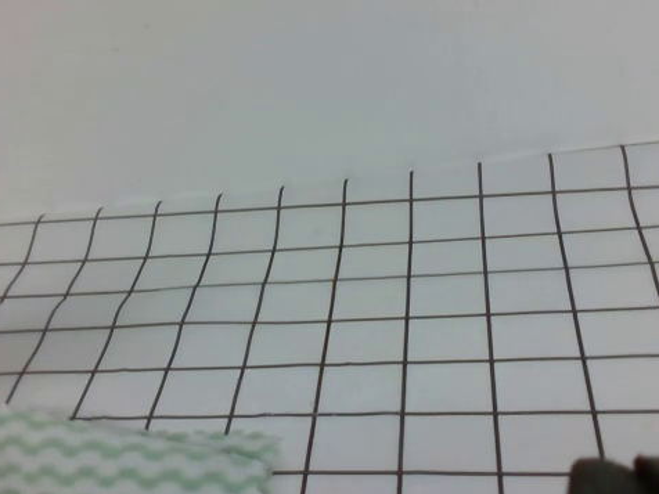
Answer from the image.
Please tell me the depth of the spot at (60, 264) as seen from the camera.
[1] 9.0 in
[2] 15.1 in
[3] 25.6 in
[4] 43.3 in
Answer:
[3] 25.6 in
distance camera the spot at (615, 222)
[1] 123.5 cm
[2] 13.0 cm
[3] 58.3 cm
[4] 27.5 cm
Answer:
[3] 58.3 cm
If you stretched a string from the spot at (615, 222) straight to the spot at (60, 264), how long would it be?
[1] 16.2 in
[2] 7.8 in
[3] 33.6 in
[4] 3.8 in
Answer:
[1] 16.2 in
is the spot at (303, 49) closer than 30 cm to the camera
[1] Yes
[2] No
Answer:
[2] No
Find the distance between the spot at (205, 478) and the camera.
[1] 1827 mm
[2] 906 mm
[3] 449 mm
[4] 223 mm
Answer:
[3] 449 mm
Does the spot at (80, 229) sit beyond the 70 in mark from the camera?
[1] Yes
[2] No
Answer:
[2] No
